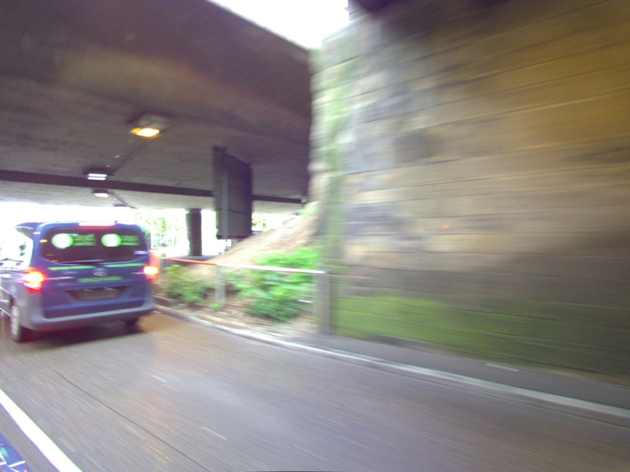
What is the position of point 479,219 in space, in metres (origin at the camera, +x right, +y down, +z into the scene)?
(1.83, -0.18, 4.48)

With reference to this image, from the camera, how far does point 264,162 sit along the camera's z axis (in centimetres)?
1493

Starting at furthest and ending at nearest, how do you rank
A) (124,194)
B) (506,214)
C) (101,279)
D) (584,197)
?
(124,194) > (101,279) > (506,214) > (584,197)

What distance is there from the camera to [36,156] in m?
12.8

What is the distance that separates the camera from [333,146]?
579 cm

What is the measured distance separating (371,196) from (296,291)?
2105 millimetres

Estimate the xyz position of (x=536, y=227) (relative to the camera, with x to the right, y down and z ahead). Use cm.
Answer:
(227, -8, 415)

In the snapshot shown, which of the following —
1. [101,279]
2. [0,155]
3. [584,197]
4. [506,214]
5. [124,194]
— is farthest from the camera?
[124,194]

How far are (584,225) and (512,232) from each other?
62 centimetres

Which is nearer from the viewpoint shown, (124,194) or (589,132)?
(589,132)

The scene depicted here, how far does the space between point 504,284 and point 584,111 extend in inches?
71.9

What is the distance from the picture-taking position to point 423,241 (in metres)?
4.87

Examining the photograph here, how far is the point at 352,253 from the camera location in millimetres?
5528

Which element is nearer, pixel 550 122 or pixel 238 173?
pixel 550 122

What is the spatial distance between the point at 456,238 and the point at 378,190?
4.00ft

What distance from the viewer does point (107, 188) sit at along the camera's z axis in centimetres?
2254

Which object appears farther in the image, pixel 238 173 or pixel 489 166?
pixel 238 173

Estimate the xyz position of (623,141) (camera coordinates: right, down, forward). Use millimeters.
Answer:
(2822, -839, 3737)

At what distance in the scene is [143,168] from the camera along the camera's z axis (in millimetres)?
15278

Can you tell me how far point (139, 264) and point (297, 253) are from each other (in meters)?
3.06

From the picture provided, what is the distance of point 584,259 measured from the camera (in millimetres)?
3887

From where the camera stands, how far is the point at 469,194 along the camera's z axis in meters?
4.59

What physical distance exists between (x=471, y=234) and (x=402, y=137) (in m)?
1.49
